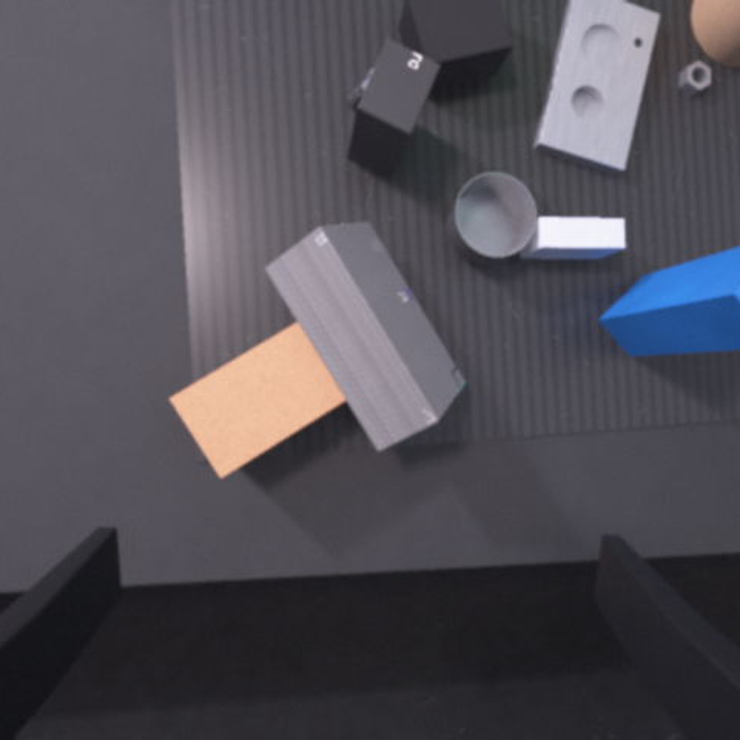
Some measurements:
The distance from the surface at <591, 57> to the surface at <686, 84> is 7.8 centimeters.
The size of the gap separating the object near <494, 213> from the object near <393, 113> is 4.4 centimeters.
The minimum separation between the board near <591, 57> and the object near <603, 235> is 4.6 centimeters.
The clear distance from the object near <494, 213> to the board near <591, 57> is 4.6 centimeters.
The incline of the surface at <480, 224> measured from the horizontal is 0°.
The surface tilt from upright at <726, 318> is 0°.
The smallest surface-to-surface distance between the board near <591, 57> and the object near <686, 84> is 3.1 centimeters.
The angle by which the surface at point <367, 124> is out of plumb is 0°.
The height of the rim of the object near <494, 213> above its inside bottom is 3.1 centimeters.
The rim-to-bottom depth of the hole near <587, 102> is 1.0 centimeters.
